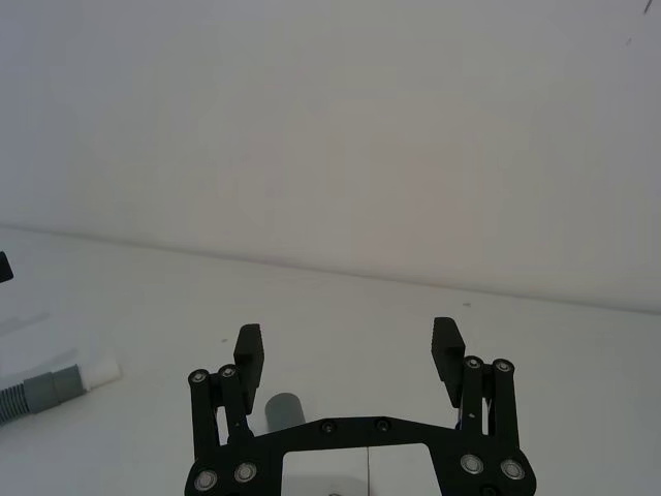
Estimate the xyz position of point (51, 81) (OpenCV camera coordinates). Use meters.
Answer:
(-0.348, -0.207, 0.497)

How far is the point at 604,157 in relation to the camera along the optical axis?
1.372 ft

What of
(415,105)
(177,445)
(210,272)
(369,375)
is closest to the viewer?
(177,445)

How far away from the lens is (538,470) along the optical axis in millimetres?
280

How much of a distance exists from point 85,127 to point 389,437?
565 mm

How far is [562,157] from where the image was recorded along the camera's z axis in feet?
1.396

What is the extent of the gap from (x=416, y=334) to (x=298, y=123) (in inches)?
10.45

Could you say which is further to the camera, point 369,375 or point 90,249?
point 90,249

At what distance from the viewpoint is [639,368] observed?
0.379 meters

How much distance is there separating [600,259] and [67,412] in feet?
1.811

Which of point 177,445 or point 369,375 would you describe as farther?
point 369,375

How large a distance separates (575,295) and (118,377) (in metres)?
0.508

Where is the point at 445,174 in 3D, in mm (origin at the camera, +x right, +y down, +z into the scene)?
(127, -83, 457)

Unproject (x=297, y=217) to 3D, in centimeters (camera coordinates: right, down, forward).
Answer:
(-4.4, -3.9, 52.0)

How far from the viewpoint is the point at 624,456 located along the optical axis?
295mm

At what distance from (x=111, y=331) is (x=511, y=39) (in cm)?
48.6

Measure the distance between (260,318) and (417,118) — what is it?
270 mm

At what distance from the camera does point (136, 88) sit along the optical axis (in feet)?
1.579

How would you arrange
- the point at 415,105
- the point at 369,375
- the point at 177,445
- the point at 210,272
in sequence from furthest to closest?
1. the point at 210,272
2. the point at 415,105
3. the point at 369,375
4. the point at 177,445

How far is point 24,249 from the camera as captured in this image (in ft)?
1.780

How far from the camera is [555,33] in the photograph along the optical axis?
37.8cm

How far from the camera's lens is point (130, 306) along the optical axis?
1.451 feet

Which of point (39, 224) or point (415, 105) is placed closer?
point (415, 105)
